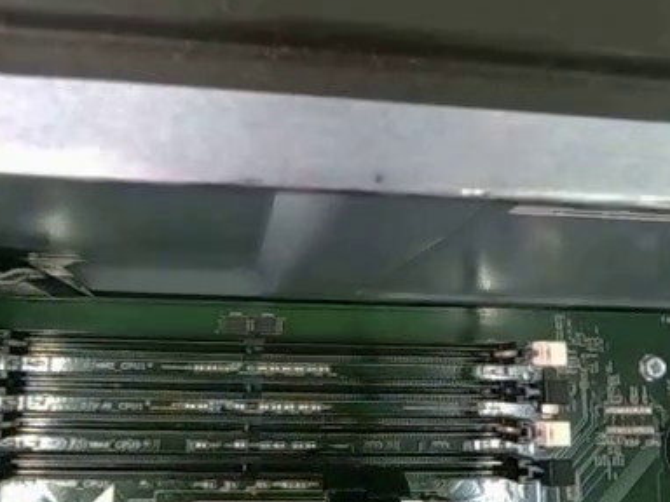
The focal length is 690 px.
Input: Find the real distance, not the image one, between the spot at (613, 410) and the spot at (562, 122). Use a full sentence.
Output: Between the spot at (613, 410) and the spot at (562, 122), the distance is 17.7 cm.
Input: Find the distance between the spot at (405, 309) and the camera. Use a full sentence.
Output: Measured from the camera, the spot at (405, 309) is 19.9 cm away.
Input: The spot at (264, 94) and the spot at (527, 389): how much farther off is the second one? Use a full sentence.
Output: The additional distance from the camera to the spot at (527, 389), beyond the spot at (264, 94), is 14.2 cm.
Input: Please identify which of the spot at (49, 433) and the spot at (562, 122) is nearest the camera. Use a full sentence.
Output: Between the spot at (49, 433) and the spot at (562, 122), the one that comes first in depth is the spot at (562, 122).
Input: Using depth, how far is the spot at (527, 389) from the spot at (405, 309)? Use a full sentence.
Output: The segment joining the spot at (527, 389) and the spot at (405, 309) has a length of 3.9 cm.
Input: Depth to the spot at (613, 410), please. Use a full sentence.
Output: The range from the camera to the spot at (613, 410) is 20.5 cm.
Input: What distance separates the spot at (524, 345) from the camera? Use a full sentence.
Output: The depth of the spot at (524, 345) is 19.3 cm.
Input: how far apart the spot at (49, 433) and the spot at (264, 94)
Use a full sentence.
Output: distance from the spot at (49, 433) to the spot at (264, 94) is roughly 16.0 cm
